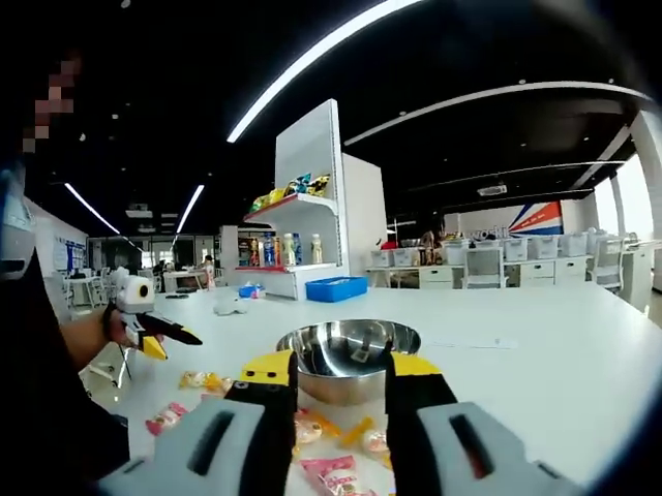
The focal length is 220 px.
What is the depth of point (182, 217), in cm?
521.2
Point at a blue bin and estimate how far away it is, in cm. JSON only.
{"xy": [329, 289], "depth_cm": 95.7}
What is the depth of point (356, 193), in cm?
321.5
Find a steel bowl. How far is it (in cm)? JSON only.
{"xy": [341, 353], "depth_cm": 33.0}
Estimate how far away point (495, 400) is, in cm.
18.0
